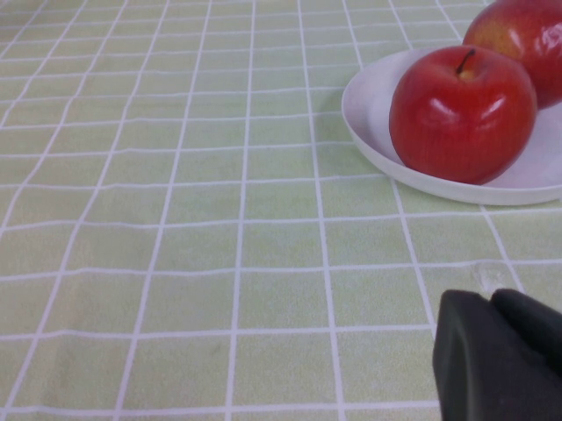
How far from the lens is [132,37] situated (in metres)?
0.533

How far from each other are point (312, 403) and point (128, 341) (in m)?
0.094

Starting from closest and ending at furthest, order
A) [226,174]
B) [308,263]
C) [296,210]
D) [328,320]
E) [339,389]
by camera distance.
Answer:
[339,389] < [328,320] < [308,263] < [296,210] < [226,174]

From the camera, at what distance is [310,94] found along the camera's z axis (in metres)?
0.430

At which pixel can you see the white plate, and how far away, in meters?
(373, 105), 0.403 meters

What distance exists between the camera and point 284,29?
0.527 m

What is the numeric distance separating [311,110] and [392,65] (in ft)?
0.245

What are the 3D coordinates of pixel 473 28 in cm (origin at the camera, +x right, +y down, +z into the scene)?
(13.2, -12.7, 35.9)

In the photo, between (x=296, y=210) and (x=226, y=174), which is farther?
(x=226, y=174)

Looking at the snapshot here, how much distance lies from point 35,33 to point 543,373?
23.48 inches

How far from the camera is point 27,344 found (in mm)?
262

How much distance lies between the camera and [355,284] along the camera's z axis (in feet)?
0.914

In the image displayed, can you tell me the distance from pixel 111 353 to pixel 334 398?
0.352 ft

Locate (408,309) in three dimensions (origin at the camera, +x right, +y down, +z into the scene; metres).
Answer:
(0.065, 0.046, 0.265)

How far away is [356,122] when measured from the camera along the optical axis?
378 mm

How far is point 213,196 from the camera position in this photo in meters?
0.339

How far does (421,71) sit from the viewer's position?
11.86 inches

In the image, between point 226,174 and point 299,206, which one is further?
point 226,174
